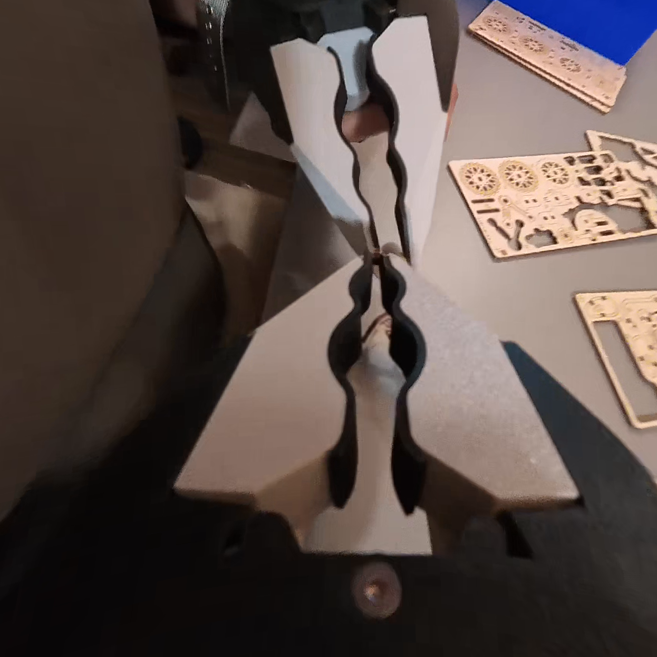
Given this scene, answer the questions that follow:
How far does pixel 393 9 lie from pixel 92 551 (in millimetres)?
198

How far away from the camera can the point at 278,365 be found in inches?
3.55

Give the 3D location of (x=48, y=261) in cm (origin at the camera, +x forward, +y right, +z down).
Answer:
(14.1, -8.4, -2.2)

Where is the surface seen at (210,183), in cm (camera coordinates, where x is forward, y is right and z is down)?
(38.7, -10.2, -13.3)

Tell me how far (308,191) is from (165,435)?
0.742ft

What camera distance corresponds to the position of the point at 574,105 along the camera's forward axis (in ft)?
1.22

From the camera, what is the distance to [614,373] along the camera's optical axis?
248 millimetres

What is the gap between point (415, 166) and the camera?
16.2 centimetres

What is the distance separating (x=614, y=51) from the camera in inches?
15.86

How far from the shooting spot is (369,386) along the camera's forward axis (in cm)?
22.4

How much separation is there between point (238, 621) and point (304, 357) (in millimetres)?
49

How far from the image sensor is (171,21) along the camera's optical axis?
277 millimetres

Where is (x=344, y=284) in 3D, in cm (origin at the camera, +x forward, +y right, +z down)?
(11.3, 0.5, -1.3)

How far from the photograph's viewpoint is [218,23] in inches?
9.65

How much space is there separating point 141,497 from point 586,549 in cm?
6.4

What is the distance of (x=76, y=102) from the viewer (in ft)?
0.49
